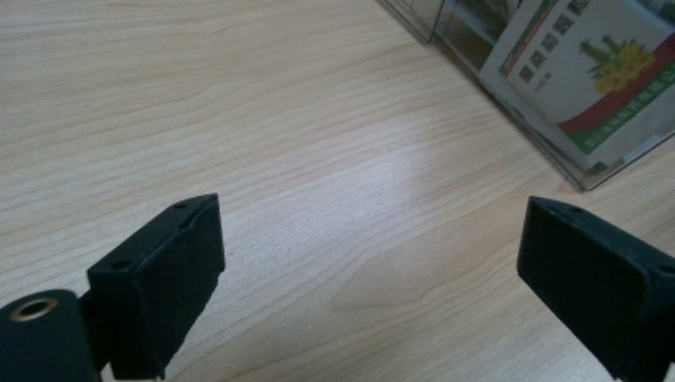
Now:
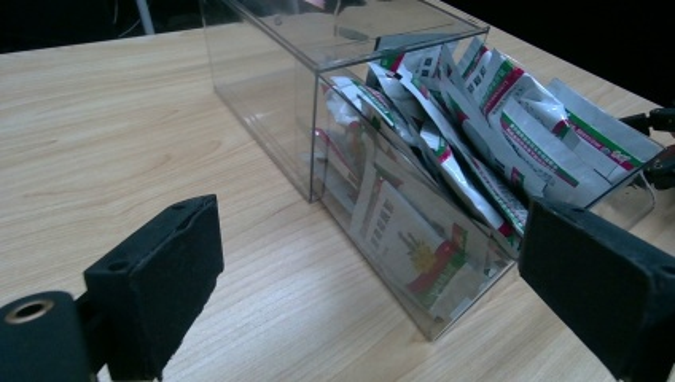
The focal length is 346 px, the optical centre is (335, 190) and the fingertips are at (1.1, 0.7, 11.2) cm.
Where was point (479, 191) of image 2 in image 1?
out of view
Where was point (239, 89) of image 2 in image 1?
out of view
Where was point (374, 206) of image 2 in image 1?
[546, 16]
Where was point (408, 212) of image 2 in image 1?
[616, 2]
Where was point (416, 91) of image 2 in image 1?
out of view
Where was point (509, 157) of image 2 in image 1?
out of view
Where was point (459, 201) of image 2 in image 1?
out of view
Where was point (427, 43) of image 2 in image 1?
out of view
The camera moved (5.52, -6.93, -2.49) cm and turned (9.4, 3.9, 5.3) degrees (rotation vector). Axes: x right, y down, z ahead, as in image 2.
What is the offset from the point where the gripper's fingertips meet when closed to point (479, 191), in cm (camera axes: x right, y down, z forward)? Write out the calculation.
Same point in image 1: out of view, so can't triangulate
Depth ≈ 17.1 cm
Right of the camera = (x − centre x) × depth ÷ focal length = (479 − 335) × 17.1 ÷ 346 = 7.1 cm
Down from the camera = (y − centre y) × depth ÷ focal length = (191 − 190) × 17.1 ÷ 346 = 0.0 cm
Offset = (right, down, depth) − fingertips = (7.1, 0.0, 17.1) − (1.1, 0.7, 11.2) = (6.0, -0.7, 5.9) cm
Between the fingers? no
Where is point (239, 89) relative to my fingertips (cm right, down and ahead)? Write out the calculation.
Same point in image 1: out of view, so can't triangulate
Depth ≈ 29.3 cm
Right of the camera = (x − centre x) × depth ÷ focal length = (239 − 335) × 29.3 ÷ 346 = -8.1 cm
Down from the camera = (y − centre y) × depth ÷ focal length = (89 − 190) × 29.3 ÷ 346 = -8.6 cm
Offset = (right, down, depth) − fingertips = (-8.1, -8.6, 29.3) − (1.1, 0.7, 11.2) = (-9.2, -9.3, 18.1) cm
Between the fingers? no
